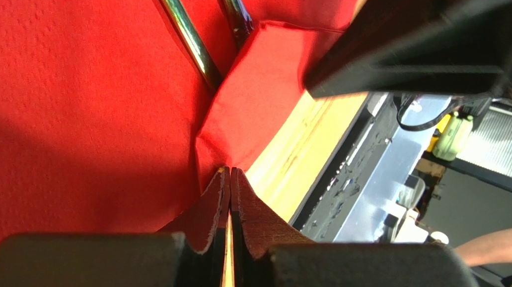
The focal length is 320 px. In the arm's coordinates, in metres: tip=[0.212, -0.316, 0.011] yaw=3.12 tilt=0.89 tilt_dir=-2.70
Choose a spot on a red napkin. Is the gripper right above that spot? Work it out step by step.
Red napkin: at (60, 98)
Going straight down, the gripper lands at: (223, 172)
Error right in the image ≈ -0.063 m
Error up in the image ≈ 0.058 m
Image right, in the arm's axes = (cos(yaw), sin(yaw)) = (cos(3.12), sin(3.12)) = (-1.000, 0.022)
Image up, in the arm's axes = (-sin(yaw), cos(yaw)) = (-0.022, -1.000)
Move = error right × image right + error up × image up = -0.063 × (-1.000, 0.022) + 0.058 × (-0.022, -1.000) = (0.062, -0.059) m
New position = tip + move = (0.212, -0.316) + (0.062, -0.059) = (0.274, -0.375) m
Distance to move = √(0.062² + (-0.059)²) = 0.086 m
Lined up (within 0.02 m)? 0.086 ≥ 0.02, so no
